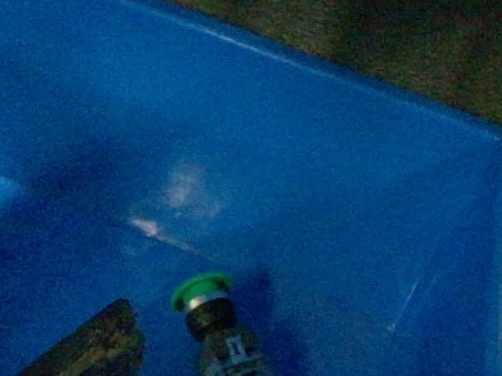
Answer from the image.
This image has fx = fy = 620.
If the hand keeps moving straight where it points, how far until the fingertips are level with the green button near [218, 342] (cm)? Reply in plain English. Answer: Something like 18.0cm.
How far left or right of the fingertips is the green button near [218, 342] (cm)? Reply in plain English. Answer: Close to 8.1cm left.
up/down in my cam frame to face the green button near [218, 342]
Reply in plain English. Answer: In the picture, down.
